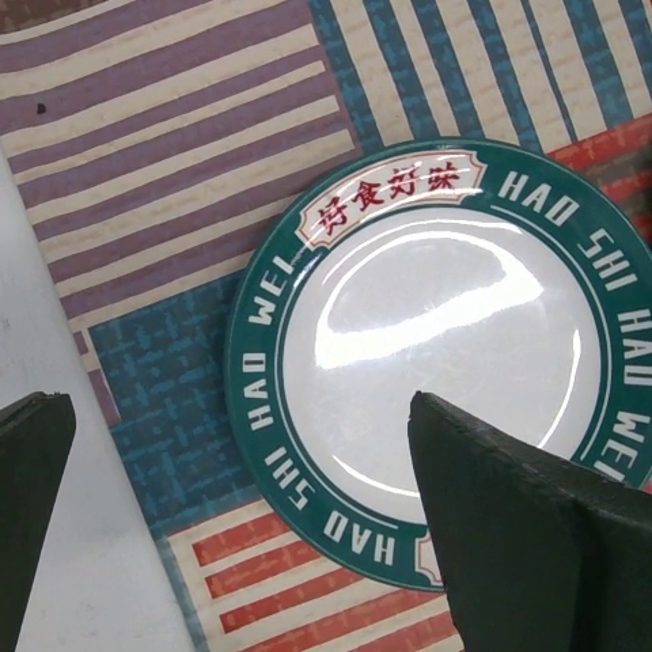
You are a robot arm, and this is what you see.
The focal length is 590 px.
How far does the arm still need to advance before the fingertips are even with the placemat at (179, 107)? Along the gripper's pointing direction, the placemat at (179, 107) lies ahead of the fingertips by 17.7 centimeters.
Where along the depth axis is the lettered plate at (455, 275), counting from the camera? The z-distance from the camera to the lettered plate at (455, 275) is 27.3 centimeters.
The placemat at (179, 107) - right of the hand or not? No.
Where is the lettered plate at (455, 275) left-right relative to the gripper fingers, and how far? To line the gripper up with the lettered plate at (455, 275), it needs to move 10.1 centimeters to the right.
